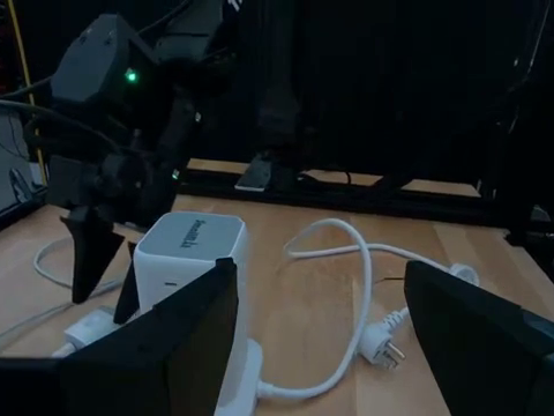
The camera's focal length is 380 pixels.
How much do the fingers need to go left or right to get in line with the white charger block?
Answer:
Close to 68 millimetres left.
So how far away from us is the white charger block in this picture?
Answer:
The depth is 231 millimetres.
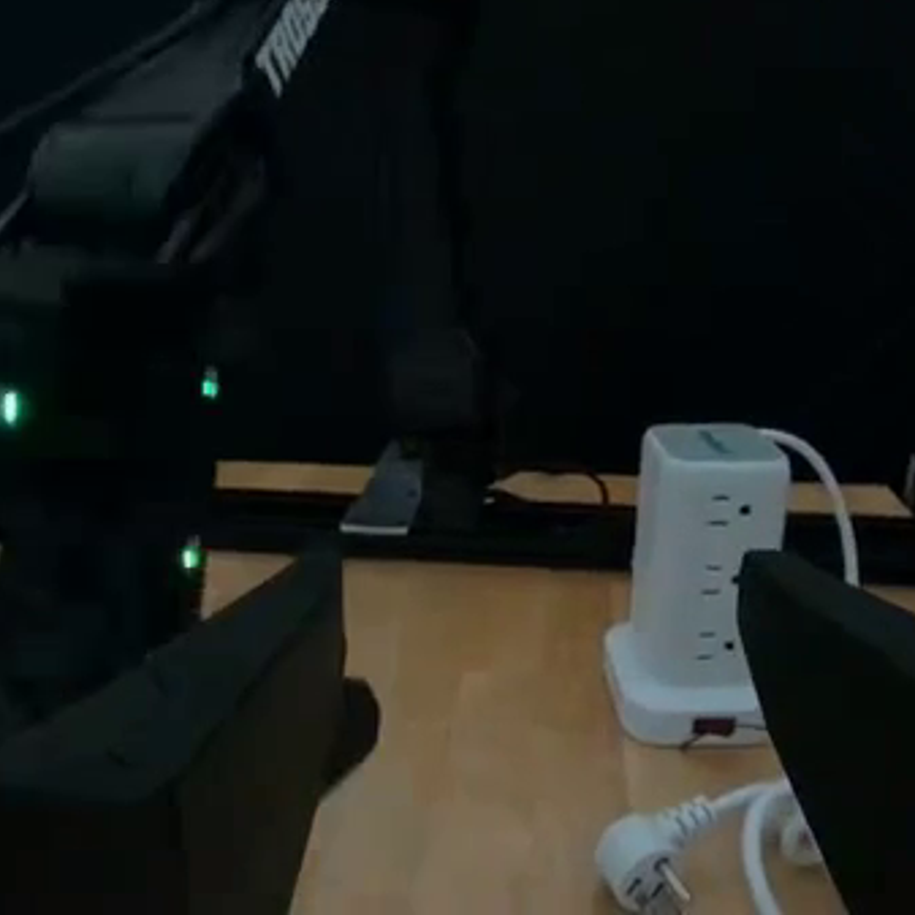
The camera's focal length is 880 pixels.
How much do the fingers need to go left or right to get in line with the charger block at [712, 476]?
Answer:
Close to 108 millimetres right.
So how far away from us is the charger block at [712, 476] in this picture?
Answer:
The depth is 412 millimetres.
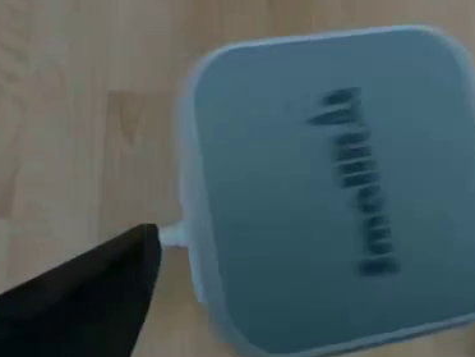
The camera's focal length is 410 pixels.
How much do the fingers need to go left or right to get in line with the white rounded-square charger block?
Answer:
Close to 3 millimetres right.
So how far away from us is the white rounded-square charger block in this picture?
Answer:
The depth is 69 millimetres.
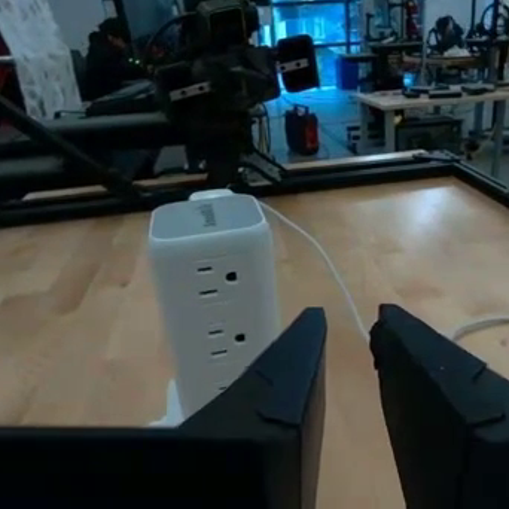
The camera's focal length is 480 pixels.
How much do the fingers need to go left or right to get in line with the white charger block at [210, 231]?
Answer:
Close to 55 millimetres left.
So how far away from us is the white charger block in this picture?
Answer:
The depth is 236 millimetres.
